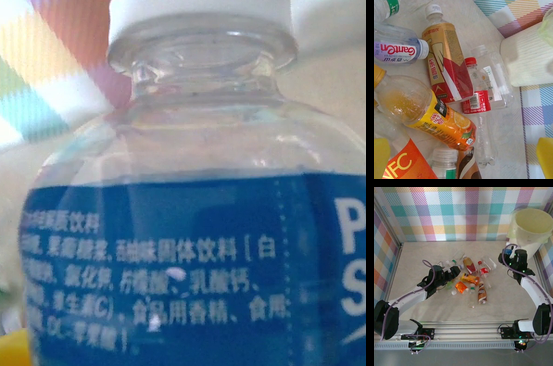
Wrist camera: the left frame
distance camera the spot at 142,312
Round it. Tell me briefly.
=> 5 centimeters from the camera.
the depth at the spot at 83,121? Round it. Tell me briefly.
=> 56 centimeters or so.
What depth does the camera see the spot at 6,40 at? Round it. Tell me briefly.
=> Approximately 46 centimeters.
